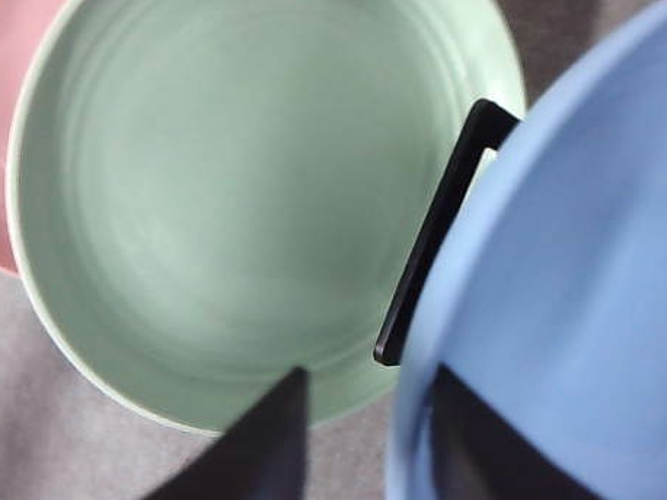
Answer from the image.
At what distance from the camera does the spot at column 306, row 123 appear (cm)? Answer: Its depth is about 26.8 centimetres.
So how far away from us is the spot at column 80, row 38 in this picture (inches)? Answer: 7.8 inches from the camera.
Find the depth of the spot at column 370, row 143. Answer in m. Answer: Depth: 0.284 metres.
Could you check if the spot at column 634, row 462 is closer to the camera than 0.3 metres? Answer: yep
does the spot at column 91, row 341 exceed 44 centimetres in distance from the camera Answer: nope
